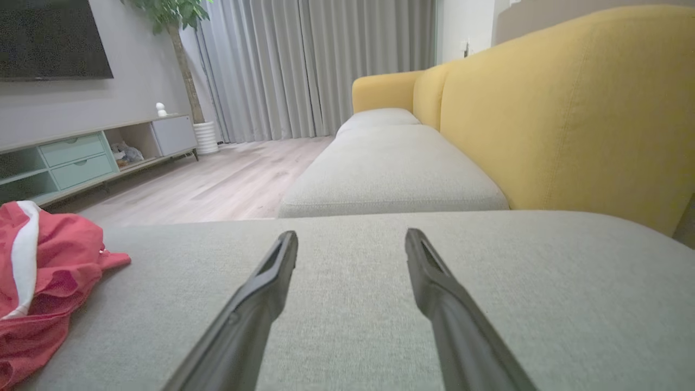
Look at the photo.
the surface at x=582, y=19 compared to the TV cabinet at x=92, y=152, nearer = the surface at x=582, y=19
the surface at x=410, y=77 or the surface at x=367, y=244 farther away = the surface at x=410, y=77
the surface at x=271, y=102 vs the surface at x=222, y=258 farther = the surface at x=271, y=102
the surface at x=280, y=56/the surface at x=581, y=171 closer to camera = the surface at x=581, y=171
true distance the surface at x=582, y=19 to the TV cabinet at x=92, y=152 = 101.0 inches
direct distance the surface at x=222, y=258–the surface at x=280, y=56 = 142.9 inches
